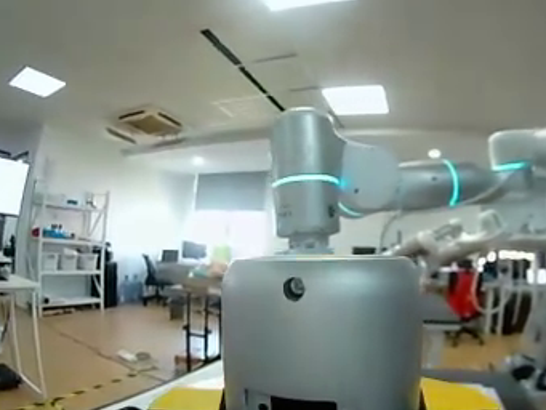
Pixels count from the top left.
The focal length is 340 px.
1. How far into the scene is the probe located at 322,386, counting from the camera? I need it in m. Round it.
Looks like 0.06 m.
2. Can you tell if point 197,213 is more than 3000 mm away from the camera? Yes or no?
yes
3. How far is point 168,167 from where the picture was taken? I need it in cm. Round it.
598 cm, roughly.
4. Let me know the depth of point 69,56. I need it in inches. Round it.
Estimated at 101 in.
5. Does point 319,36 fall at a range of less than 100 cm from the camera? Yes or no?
no
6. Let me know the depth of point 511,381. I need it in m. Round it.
Maybe 0.52 m.
